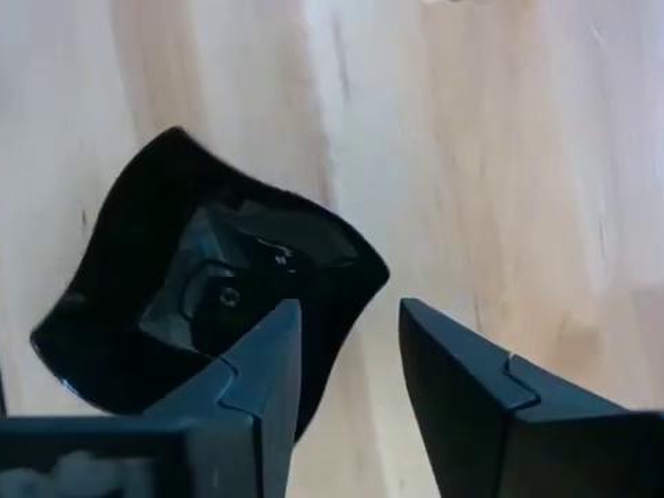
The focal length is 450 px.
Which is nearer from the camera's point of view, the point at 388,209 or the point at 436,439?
the point at 436,439

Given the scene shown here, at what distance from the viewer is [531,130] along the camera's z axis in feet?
0.566

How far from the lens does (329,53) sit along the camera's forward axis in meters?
0.172

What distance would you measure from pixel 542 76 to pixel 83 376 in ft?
0.635

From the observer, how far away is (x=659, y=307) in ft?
0.565

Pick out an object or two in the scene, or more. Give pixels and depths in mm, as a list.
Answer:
- wavy-rimmed glossy black plate (202,296): 167 mm

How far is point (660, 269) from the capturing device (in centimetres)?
17.2

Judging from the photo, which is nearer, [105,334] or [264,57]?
[105,334]

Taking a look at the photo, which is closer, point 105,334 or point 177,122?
point 105,334

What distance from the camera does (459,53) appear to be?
0.173 meters

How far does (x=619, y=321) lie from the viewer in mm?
172

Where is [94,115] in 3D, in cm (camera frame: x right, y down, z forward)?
(-9.2, -5.2, 17.0)

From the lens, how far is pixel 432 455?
0.288 feet

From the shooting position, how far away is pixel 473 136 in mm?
172

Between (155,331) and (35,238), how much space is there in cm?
5.9

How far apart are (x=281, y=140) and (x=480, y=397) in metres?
0.129

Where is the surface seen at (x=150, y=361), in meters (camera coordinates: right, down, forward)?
(-0.065, 0.040, 0.158)

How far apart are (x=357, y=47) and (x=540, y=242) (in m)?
0.102
